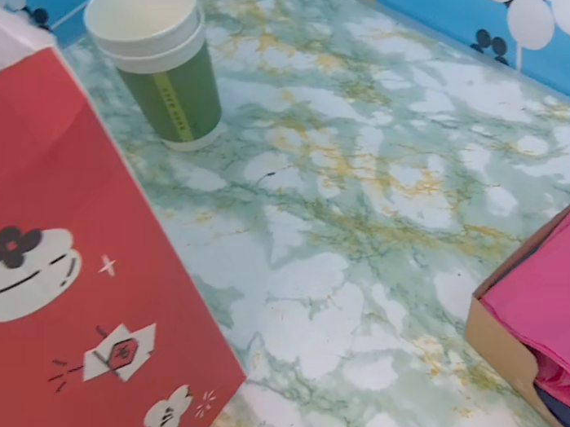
Q1. depth from camera for the spot at pixel (359,306)
[mm] Tell me briefly.
A1. The camera is 429 mm from the spot at pixel (359,306).

Q2. What is the depth value of the spot at pixel (64,384)? [mm] Tell me briefly.
A2. Maybe 275 mm.

Q3. From the camera's viewpoint, is the spot at pixel (108,197) closer in than the spot at pixel (454,82)? True or false?
A3. True

Q4. What is the distance between the spot at pixel (359,306) and the spot at pixel (112,87), measured point to point? [mm] Tell me briefly.
A4. About 364 mm.

Q5. is the spot at pixel (126,248) further away than 100 mm from cam
True or false?
A5. True

Q6. How far into the scene is the spot at pixel (112,87), counting from the camera? [mm] Tell me briefly.
A6. The depth is 631 mm.

Q7. What's the z-distance of the spot at pixel (245,166) from the camera? [mm] Tell me briefly.
A7. Around 539 mm.

